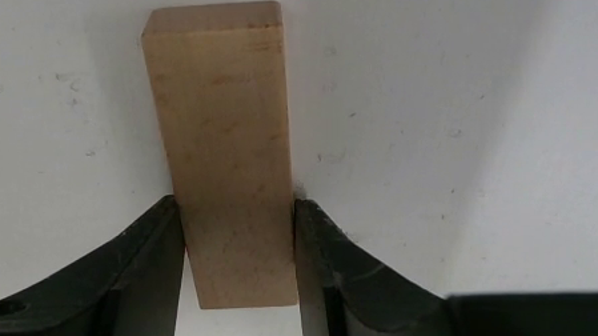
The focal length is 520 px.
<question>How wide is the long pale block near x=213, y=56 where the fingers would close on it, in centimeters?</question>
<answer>2.8 cm</answer>
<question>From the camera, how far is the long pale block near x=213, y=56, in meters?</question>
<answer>0.108 m</answer>
